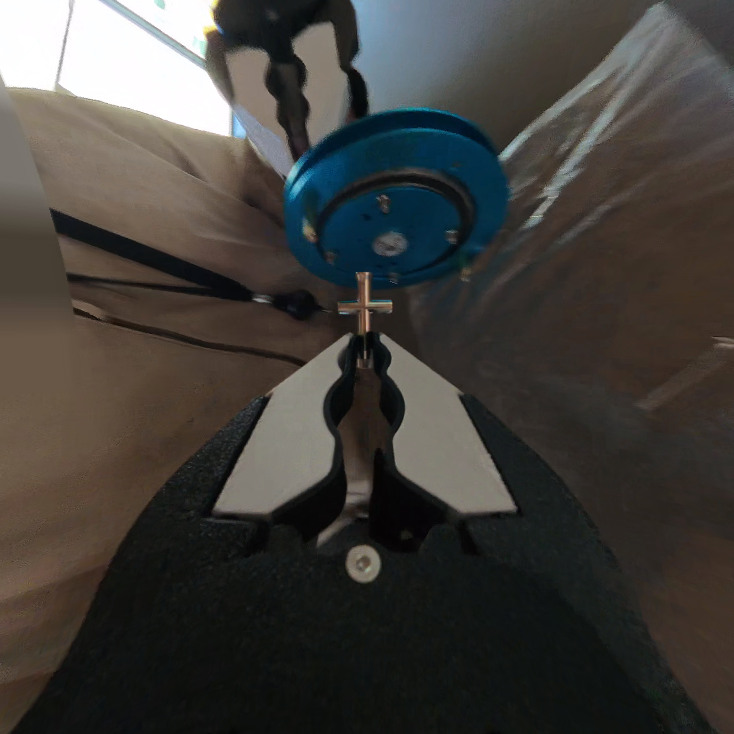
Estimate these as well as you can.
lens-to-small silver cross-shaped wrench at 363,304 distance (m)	0.149
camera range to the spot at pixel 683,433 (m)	0.125
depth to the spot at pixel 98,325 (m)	0.234
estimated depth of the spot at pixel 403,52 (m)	0.275
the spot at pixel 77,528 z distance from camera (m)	0.201
